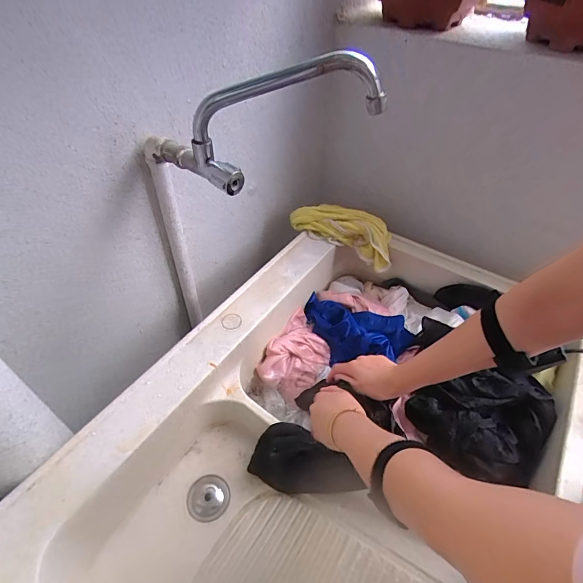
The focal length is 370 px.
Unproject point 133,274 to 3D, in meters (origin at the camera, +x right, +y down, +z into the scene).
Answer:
(-0.262, -0.028, 0.611)

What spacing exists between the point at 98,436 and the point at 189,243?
1.155ft

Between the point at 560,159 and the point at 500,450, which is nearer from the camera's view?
the point at 500,450

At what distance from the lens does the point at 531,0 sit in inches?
23.19

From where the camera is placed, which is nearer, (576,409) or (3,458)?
(3,458)

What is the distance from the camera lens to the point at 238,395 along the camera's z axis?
61.5 cm

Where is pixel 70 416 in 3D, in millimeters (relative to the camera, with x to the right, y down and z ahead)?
(-391, 222, 650)

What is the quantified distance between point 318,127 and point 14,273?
623 millimetres

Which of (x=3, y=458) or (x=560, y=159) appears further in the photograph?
(x=560, y=159)

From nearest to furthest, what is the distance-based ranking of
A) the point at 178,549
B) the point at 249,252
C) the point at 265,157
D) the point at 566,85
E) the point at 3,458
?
the point at 3,458 → the point at 178,549 → the point at 566,85 → the point at 265,157 → the point at 249,252

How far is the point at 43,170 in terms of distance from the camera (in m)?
0.429

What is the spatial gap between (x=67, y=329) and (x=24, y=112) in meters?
0.305

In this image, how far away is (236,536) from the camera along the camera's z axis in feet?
1.722

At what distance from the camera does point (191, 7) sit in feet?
1.592

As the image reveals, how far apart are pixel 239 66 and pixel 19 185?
384mm

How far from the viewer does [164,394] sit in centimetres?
54.6

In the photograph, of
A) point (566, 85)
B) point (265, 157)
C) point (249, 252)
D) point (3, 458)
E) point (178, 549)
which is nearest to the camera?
point (3, 458)

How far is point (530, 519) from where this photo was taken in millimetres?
218

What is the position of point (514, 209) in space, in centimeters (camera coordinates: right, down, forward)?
(41.0, -15.2, 67.8)

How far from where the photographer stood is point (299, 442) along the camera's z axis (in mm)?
532

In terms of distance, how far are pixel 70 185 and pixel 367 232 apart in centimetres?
53.6

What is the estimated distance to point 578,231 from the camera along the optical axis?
0.617 metres

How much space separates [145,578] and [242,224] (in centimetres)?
61.2
